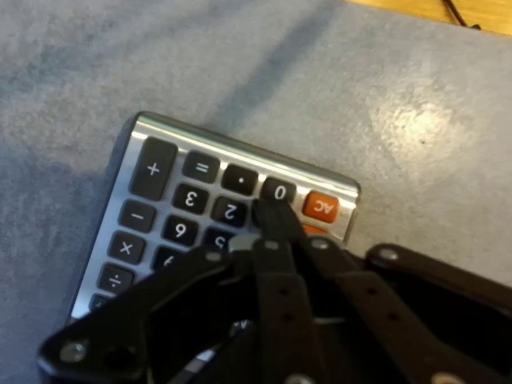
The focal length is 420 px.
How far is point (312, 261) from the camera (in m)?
0.119
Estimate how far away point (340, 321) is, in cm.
9.8
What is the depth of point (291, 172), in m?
0.178
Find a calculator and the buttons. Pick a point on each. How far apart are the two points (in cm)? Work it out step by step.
Calculator: at (209, 204), depth ≈ 17.7 cm
Buttons: at (180, 228), depth ≈ 17.6 cm
Offset across the image ≈ 1.6 cm
Depth offset = 17.7 − 17.6 = 0.1 cm
Distance = √(offset across the image² + depth offset²) = √(1.6² + 0.1²) = 1.6 cm
